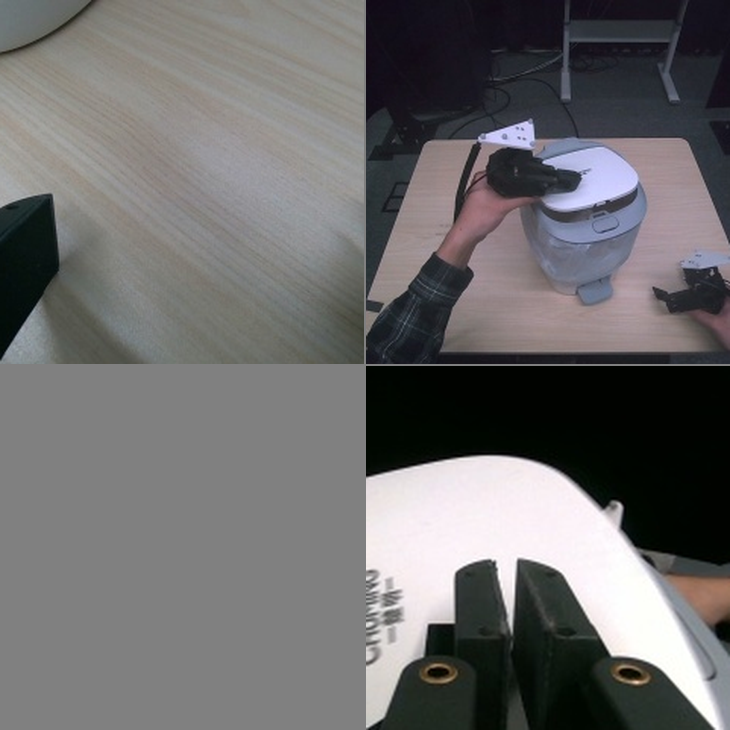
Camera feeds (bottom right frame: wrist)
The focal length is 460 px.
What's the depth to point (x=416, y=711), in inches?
approx. 2.3 inches
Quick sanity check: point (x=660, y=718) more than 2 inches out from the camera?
yep
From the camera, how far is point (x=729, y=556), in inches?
approx. 60.9 inches
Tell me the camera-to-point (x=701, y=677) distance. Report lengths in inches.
approx. 5.8 inches
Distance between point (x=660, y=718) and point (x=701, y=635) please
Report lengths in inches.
approx. 4.4 inches
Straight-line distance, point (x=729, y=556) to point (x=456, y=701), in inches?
approx. 62.4 inches
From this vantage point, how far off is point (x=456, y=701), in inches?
approx. 2.5 inches
